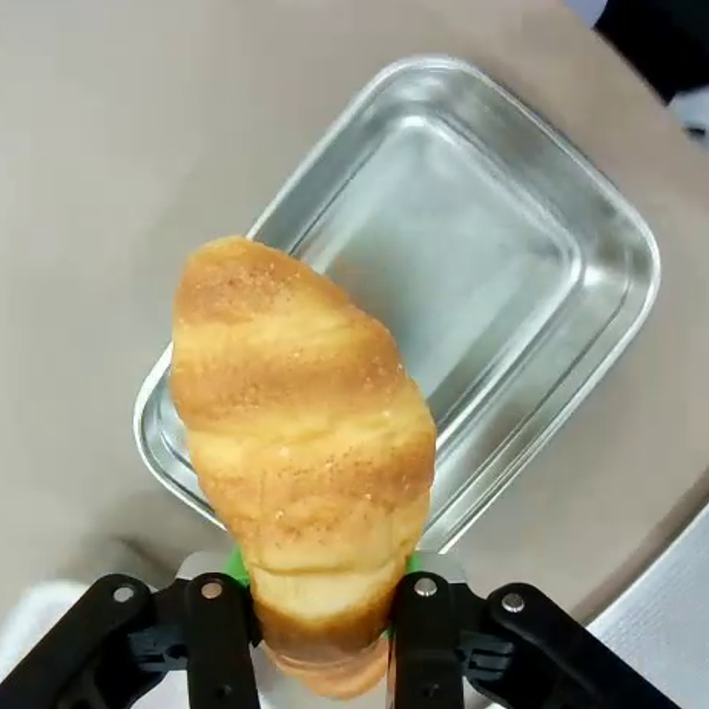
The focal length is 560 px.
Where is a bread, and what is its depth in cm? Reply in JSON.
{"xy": [303, 412], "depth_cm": 10.0}
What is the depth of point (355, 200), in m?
0.22
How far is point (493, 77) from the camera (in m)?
0.21
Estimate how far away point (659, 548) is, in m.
0.26
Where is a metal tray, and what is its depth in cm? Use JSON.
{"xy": [467, 227], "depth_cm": 22.2}
